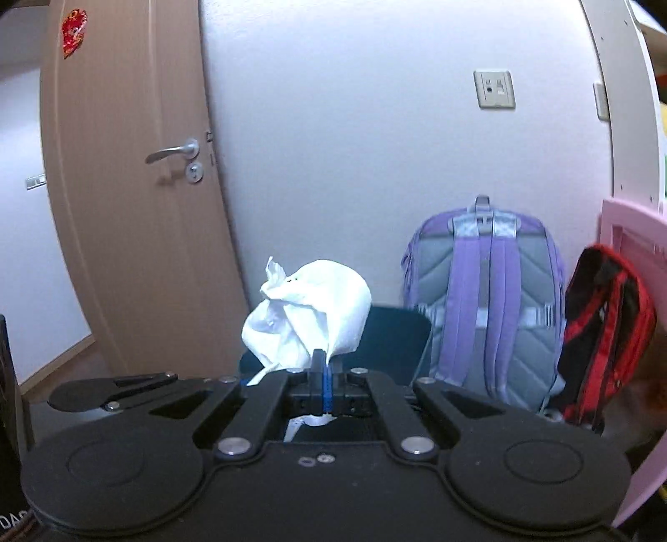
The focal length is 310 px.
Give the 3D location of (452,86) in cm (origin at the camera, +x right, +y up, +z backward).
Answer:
(26.0, 41.0, -51.5)

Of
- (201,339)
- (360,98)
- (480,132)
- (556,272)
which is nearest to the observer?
(556,272)

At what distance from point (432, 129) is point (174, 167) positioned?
0.632 metres

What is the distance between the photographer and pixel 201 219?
2.456 ft

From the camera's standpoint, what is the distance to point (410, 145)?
60.4 cm

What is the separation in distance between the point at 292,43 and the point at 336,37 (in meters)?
0.111

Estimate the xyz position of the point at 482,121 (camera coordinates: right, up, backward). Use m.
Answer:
(0.322, 0.335, -0.523)

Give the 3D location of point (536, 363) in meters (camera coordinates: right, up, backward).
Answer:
(0.390, -0.151, -0.471)

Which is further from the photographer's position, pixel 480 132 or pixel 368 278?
pixel 368 278

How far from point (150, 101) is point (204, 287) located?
55.3 centimetres

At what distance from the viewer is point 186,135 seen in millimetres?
663

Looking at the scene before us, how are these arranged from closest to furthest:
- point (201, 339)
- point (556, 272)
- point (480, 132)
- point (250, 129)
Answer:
point (556, 272)
point (480, 132)
point (250, 129)
point (201, 339)

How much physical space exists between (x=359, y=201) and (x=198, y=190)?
406 mm

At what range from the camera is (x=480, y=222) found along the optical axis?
53.5cm

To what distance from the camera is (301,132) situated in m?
0.675

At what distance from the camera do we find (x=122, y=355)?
39.67 inches

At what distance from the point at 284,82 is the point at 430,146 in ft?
1.241

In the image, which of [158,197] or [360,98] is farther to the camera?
[158,197]

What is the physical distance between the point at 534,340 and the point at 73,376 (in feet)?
7.501

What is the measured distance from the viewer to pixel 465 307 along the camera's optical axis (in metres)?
0.514

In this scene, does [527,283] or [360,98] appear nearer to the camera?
[527,283]

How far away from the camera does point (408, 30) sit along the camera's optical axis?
0.489m

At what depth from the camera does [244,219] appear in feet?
2.712
